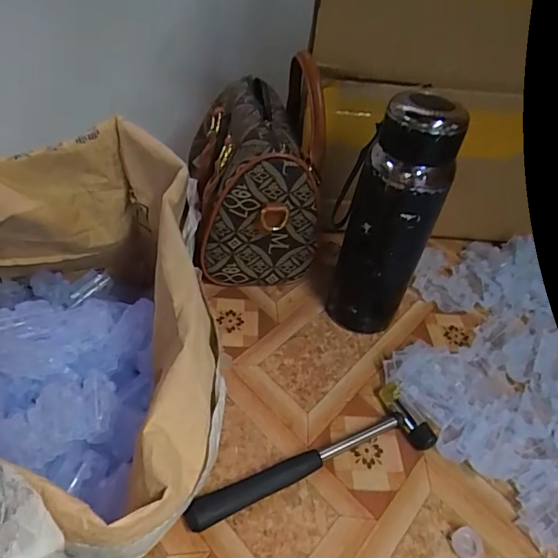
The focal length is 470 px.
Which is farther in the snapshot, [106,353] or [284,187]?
[106,353]

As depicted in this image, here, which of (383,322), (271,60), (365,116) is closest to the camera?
(383,322)

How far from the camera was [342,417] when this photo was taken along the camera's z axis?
413mm

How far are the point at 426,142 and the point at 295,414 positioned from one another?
24.6 cm

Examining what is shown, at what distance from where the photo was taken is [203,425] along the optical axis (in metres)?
0.329

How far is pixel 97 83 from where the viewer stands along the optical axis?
114.4cm

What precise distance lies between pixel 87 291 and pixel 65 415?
283 mm

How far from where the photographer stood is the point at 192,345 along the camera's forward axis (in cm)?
35.3

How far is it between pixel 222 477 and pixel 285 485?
0.159 feet

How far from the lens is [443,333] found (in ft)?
1.667

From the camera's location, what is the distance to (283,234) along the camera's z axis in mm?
484

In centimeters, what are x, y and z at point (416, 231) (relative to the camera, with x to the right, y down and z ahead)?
(11.8, -4.1, 40.2)

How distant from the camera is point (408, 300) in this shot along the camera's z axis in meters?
0.539

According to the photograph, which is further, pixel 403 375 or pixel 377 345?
pixel 377 345

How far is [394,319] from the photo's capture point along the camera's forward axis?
513 mm

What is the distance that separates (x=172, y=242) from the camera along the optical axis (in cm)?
44.1

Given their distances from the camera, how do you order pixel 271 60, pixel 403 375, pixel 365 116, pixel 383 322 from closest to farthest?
pixel 403 375, pixel 383 322, pixel 365 116, pixel 271 60

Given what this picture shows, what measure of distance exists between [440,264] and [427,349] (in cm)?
16.8

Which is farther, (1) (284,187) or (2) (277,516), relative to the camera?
(1) (284,187)

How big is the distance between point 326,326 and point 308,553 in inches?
8.66

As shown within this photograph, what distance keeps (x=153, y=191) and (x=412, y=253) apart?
0.352 metres

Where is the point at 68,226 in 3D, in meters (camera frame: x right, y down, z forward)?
(-0.283, -0.071, 0.631)

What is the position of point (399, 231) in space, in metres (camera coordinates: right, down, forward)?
(0.102, -0.041, 0.399)
